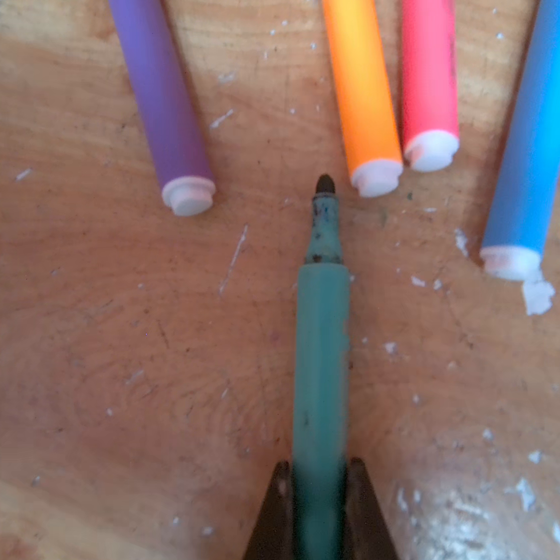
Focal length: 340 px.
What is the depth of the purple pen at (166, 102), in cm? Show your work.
True span ≈ 1.6 cm
Edges: (138, 111), (191, 96)
Span in the image = √((191 - 138)² + (111 - 96)²) = 55 px
Depth = focal length × true span / span in the image = 340 × 1.6 / 55 = 9.9 cm
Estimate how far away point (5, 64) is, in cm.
11.3
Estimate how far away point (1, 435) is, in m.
0.102
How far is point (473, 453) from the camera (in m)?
0.100
